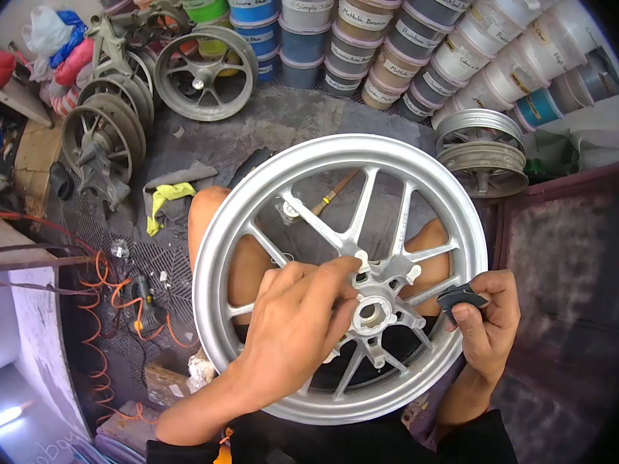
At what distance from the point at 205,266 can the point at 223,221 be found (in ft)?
0.167

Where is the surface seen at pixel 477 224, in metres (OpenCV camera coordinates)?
(0.220, -0.009, 0.255)

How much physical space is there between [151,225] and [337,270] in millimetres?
793

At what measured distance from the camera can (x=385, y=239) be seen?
820 mm

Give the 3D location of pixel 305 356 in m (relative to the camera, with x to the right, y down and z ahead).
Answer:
(-0.002, 0.090, 0.155)

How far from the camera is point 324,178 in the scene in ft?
2.639

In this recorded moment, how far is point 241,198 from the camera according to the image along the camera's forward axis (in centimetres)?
22.4

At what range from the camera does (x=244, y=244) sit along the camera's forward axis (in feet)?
1.015

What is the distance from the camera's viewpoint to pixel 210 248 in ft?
0.736

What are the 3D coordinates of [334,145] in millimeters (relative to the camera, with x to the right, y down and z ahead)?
(27, -89, 234)

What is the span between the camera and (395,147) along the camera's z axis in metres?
0.242

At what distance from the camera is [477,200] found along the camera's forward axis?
35.13 inches

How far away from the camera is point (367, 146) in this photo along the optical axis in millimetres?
240

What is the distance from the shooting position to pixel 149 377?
53.5cm

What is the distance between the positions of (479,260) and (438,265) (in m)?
0.086
